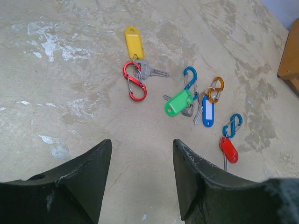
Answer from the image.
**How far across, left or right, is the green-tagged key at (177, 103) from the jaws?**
Right by 4.5 cm.

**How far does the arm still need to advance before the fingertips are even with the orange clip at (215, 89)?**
14.3 cm.

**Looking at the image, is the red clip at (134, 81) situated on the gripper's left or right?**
Left.

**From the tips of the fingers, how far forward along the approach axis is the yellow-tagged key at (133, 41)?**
15.0 cm.

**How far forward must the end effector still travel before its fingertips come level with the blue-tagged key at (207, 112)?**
10.7 cm.

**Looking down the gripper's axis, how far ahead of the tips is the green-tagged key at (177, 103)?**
10.0 cm.

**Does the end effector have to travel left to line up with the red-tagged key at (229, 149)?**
No.

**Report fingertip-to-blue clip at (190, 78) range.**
16.5 cm.

